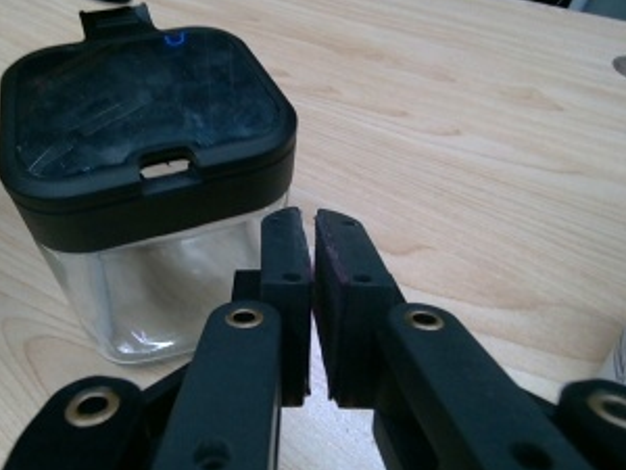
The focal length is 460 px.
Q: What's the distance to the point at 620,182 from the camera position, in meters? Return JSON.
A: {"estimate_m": 0.250}
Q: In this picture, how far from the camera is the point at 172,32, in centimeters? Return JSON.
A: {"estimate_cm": 14.3}
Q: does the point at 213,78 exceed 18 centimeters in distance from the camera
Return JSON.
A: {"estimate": false}
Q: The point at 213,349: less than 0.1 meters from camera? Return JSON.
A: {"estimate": true}
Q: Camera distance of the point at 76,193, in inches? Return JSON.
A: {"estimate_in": 3.7}
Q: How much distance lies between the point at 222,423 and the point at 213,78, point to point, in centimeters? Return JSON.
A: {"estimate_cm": 10.1}
